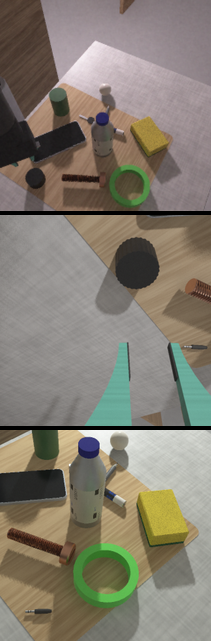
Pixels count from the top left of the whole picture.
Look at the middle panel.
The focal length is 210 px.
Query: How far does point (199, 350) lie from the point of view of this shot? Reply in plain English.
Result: Along the camera's viewing axis, point (199, 350) is 35.5 cm out.
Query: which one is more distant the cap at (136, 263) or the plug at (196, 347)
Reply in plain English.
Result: Of the cap at (136, 263) and the plug at (196, 347), the more remote from the camera is the plug.
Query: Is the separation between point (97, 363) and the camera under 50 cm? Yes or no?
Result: yes
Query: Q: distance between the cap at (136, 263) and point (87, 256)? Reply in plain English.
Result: Straight-line distance, the cap at (136, 263) to point (87, 256): 6.2 cm.
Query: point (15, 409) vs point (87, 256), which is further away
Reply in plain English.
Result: As for point (15, 409) and point (87, 256), the farther away is point (15, 409).
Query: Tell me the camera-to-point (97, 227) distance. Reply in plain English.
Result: The z-distance from the camera to point (97, 227) is 21.9 cm.
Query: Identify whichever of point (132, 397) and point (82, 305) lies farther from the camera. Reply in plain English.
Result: Between point (82, 305) and point (132, 397), the one that lies farther from the camera is point (132, 397).
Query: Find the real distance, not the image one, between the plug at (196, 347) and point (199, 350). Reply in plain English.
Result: The direct distance between the plug at (196, 347) and point (199, 350) works out to 2.0 cm.
